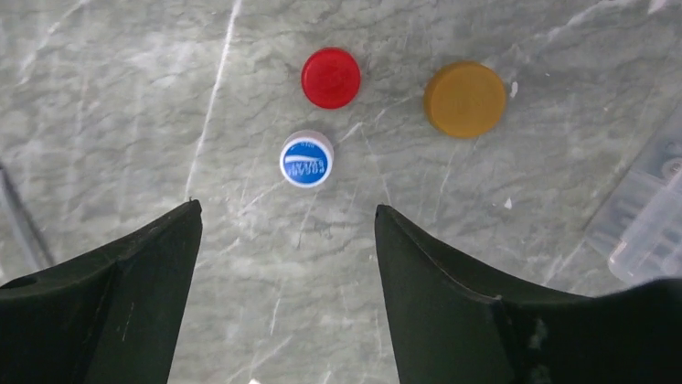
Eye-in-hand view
Q1. Sliding the orange cap located at (464, 99) straight sideways in the image until it meets the blue cap located at (306, 160), which direction would it travel: left or right?
A1. Left

Q2. Is the box located at (647, 219) closer to the right or left edge of the photo?
A2. Right

Q3. After a horizontal flip of the picture, which one should I tell a viewer is the rightmost, the loose red cap located at (331, 78) or the orange cap located at (464, 99)?
A3. The loose red cap

Q4. If the box located at (647, 219) were pushed sideways toward the image's middle, would it go right or left?
A4. Left

